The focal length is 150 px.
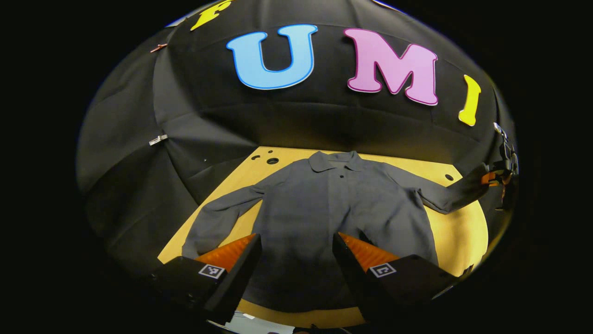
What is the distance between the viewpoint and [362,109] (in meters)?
0.451

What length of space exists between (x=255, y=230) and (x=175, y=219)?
606mm

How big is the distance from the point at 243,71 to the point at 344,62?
0.362 m

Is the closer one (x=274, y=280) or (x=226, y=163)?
(x=274, y=280)

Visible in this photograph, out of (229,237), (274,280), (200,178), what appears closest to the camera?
(274,280)

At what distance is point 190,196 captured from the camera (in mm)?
648

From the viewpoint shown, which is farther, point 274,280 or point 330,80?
point 330,80

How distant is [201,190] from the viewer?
2.318ft

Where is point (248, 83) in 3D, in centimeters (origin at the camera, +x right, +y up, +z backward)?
(-18.2, 37.9, -45.3)

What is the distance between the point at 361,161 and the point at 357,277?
555 mm

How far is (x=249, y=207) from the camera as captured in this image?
0.415m

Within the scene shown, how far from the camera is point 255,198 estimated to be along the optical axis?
443 mm

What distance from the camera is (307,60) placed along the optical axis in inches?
13.80

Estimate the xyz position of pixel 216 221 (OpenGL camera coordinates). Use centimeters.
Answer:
(-22.3, -16.1, -34.8)

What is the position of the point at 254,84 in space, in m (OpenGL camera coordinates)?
(-0.158, 0.367, -0.454)

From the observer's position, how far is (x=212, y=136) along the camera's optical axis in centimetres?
67.6

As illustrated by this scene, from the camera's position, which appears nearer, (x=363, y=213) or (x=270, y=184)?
(x=363, y=213)

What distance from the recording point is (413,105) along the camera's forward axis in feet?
1.172

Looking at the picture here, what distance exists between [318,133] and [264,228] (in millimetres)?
466

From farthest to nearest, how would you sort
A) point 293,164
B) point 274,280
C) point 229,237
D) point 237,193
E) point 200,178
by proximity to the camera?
point 200,178
point 293,164
point 237,193
point 229,237
point 274,280

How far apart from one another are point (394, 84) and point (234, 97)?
2.010 ft

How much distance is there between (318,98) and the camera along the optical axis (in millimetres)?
461

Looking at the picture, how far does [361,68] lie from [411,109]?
24.6 cm
